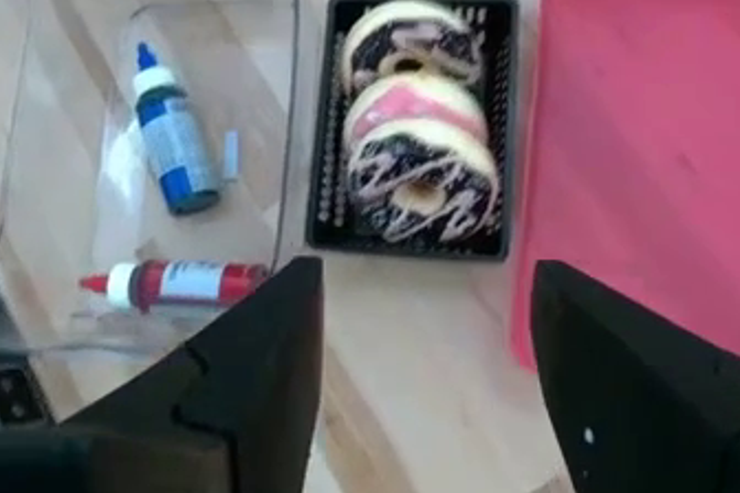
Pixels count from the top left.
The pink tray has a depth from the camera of 0.421 m.
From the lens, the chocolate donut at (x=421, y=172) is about 0.376 m away.
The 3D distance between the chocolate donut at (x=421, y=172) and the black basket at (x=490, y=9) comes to 0.113 m.
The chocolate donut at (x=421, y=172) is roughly 0.080 m across.
